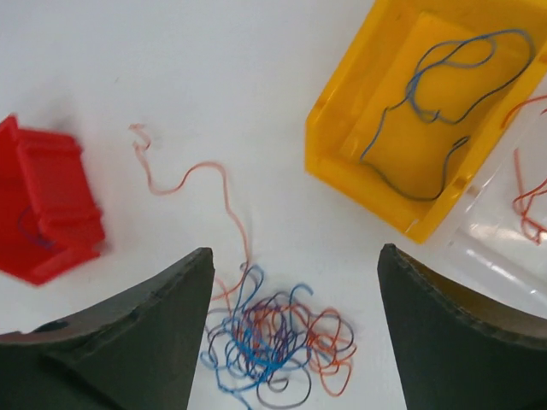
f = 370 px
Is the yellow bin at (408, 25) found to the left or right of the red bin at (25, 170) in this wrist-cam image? Right.
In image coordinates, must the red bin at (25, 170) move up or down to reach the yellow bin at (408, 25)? Up.
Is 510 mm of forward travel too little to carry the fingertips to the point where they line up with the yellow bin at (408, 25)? No.
